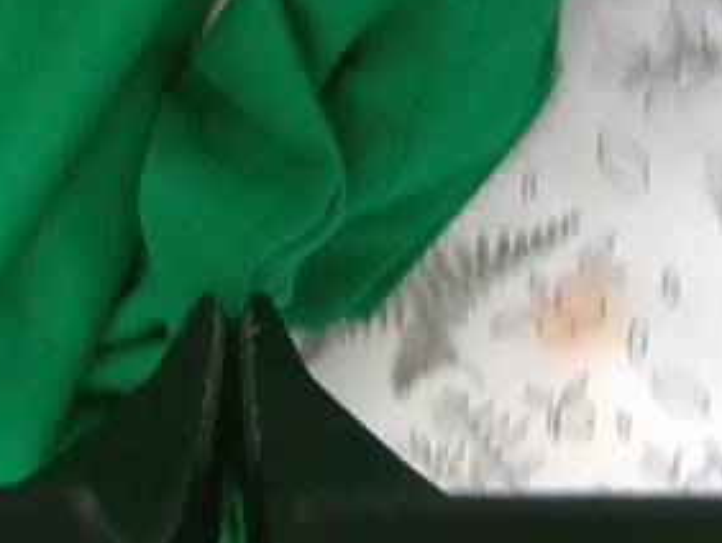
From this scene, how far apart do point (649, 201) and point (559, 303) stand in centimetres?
2.4

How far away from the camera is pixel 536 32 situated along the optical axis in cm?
14.9

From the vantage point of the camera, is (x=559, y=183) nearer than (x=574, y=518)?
No

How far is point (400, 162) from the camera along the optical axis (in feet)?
0.496

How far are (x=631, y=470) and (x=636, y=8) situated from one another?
0.285ft

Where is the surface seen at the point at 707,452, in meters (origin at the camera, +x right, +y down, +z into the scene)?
(0.061, 0.032, 0.191)

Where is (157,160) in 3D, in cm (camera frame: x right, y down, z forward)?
(-3.2, -1.7, 15.3)

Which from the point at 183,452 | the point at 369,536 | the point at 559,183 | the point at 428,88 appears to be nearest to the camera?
the point at 369,536

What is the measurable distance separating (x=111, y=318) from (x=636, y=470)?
10.1 centimetres

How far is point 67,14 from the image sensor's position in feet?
0.461

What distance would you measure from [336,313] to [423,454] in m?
0.043

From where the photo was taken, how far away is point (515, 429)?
0.196 metres

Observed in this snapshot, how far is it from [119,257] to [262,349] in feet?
0.167

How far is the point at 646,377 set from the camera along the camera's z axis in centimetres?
18.6

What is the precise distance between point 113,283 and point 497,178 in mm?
66

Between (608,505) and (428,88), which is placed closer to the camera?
(608,505)

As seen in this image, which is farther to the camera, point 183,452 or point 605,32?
point 605,32

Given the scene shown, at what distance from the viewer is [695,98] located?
6.30 inches

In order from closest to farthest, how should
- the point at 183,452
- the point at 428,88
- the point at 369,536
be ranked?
the point at 369,536, the point at 183,452, the point at 428,88

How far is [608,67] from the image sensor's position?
0.160m

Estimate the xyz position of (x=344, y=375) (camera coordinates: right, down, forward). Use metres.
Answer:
(-0.004, 0.020, 0.197)

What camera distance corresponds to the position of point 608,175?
16.8 centimetres

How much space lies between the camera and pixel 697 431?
0.621ft
